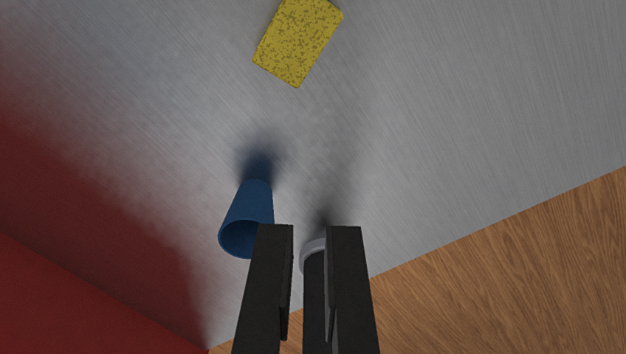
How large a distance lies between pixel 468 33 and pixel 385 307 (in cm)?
186.5

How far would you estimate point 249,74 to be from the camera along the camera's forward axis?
39.2 centimetres

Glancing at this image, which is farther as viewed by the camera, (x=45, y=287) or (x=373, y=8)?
(x=45, y=287)

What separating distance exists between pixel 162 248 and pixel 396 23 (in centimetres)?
47.3

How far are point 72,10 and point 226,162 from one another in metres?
0.23

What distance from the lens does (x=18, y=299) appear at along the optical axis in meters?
0.50

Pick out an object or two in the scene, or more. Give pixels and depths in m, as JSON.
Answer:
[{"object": "sponge", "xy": [297, 38], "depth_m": 0.339}, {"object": "cup", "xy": [246, 207], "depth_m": 0.412}]

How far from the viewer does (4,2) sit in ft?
1.12

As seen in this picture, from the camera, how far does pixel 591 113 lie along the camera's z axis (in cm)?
43.3

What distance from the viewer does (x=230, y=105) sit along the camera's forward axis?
0.41 metres

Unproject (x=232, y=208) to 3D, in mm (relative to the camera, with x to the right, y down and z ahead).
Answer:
(-99, 39, 420)

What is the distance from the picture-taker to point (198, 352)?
0.71 m

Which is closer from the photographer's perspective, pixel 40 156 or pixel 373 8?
pixel 373 8

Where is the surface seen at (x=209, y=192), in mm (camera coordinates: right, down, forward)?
(-149, 22, 486)

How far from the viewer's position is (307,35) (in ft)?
1.11

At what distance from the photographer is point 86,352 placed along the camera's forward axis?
536 millimetres

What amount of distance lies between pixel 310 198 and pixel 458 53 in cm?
26.7

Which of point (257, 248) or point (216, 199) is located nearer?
point (257, 248)
